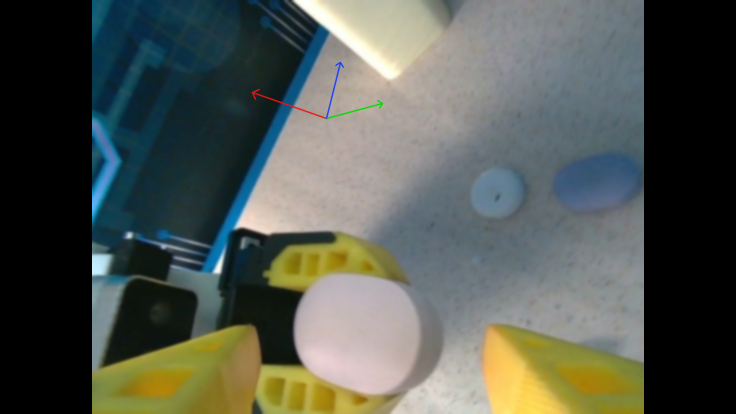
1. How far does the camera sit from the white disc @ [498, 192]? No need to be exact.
344 millimeters.
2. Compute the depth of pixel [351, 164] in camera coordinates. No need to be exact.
524 millimeters.
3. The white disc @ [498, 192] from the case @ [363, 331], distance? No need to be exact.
251 millimeters.
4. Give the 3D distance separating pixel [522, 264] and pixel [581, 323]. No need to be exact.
63 millimeters.
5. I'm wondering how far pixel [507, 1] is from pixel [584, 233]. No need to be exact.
293 millimeters.
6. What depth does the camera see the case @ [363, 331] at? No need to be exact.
131 millimeters.
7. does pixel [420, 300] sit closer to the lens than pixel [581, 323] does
Yes.
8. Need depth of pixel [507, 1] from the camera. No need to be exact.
435 millimeters.
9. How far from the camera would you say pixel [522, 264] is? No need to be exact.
328 millimeters.
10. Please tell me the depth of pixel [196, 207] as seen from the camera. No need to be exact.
698 millimeters.
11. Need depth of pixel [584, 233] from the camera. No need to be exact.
304 millimeters.
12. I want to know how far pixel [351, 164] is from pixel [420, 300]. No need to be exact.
403 millimeters.
